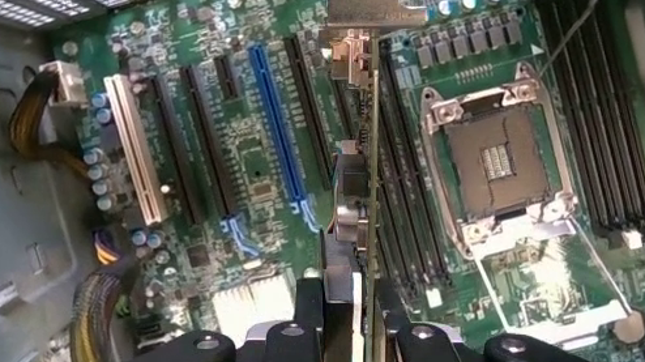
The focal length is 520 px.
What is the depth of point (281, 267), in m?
0.300
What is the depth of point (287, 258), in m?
0.300
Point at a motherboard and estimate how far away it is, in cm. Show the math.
Position in the image: (522, 224)
Edges: (117, 234), (642, 92)
Size in the image = √((642 - 117)² + (234 - 92)²) = 544 px
Actual size ≈ 31.1 cm
Depth = focal length × actual size / size in the image = 520 × 31.1 / 544 = 29.7 cm
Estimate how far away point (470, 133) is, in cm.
29.2
